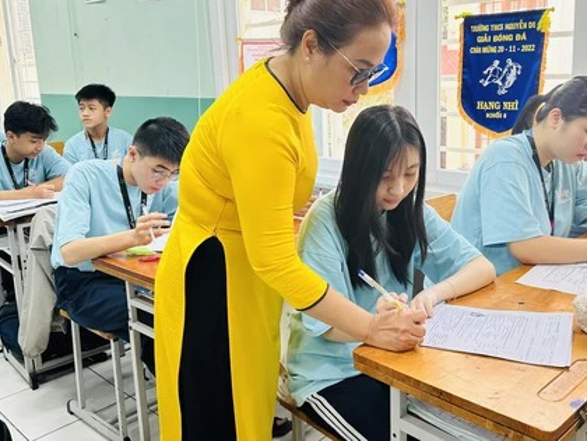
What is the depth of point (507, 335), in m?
1.235
